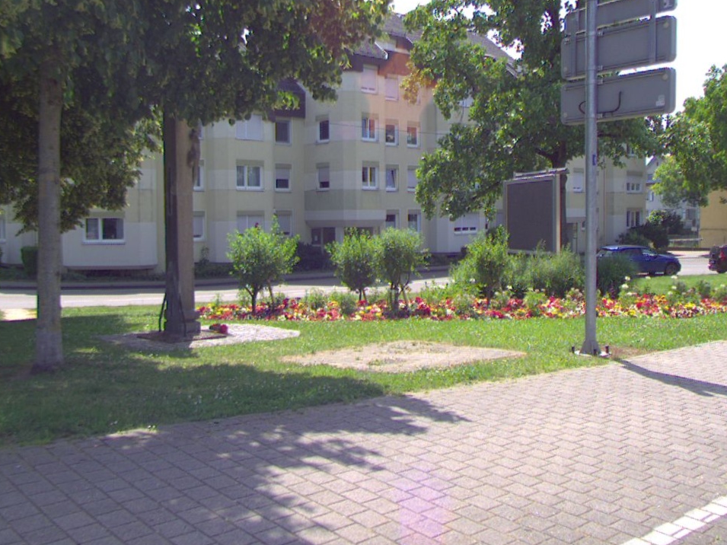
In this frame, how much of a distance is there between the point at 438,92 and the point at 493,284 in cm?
1754

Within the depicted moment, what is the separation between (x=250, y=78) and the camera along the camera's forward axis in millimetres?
7845

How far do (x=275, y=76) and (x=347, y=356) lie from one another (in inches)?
122

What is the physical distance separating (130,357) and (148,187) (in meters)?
32.7

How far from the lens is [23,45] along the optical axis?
19.3 ft

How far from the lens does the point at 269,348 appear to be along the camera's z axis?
9377mm

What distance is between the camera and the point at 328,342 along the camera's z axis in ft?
32.4

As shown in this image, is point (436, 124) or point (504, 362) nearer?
point (504, 362)

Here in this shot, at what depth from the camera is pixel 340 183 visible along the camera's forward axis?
4327 cm

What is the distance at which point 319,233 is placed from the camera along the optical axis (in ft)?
164

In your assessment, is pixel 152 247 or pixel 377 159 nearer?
pixel 152 247

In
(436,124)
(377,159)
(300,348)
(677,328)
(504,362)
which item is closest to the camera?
(504,362)

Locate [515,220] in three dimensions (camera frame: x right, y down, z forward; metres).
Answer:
(4.21, -1.40, 20.94)

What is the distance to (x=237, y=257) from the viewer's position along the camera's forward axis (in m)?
14.8

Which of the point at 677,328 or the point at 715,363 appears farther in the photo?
the point at 677,328

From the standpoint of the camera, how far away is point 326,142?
44.0 m

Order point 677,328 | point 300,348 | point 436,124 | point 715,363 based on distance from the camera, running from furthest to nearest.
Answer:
point 436,124, point 677,328, point 300,348, point 715,363

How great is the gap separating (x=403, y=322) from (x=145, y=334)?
408 cm

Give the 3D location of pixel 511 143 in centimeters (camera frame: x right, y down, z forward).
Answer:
(515, -433, 2624)

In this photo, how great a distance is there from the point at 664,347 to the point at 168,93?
260 inches

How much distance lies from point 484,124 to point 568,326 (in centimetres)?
1502

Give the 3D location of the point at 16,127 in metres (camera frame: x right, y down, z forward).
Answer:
(-5.61, -2.25, 12.03)

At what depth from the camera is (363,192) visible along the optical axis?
43.5 meters
